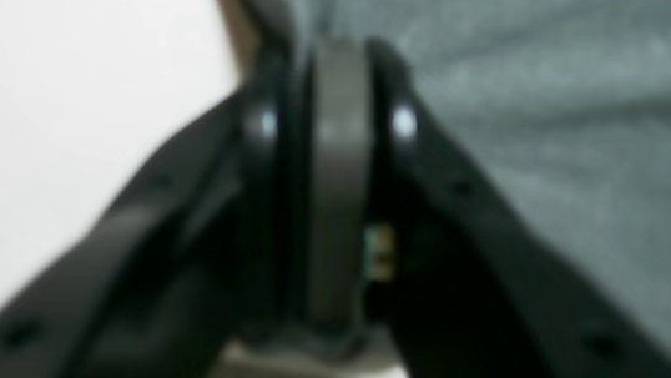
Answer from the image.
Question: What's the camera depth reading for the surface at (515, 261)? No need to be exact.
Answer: About 8 cm

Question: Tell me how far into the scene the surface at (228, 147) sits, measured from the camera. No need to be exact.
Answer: About 10 cm

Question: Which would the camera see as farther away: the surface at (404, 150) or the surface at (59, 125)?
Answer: The surface at (59, 125)

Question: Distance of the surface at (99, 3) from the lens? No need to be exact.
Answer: About 11 cm

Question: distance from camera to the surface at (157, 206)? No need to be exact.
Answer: About 8 cm

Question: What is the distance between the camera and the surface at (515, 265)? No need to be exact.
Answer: About 8 cm

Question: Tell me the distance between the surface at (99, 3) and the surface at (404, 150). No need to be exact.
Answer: About 6 cm

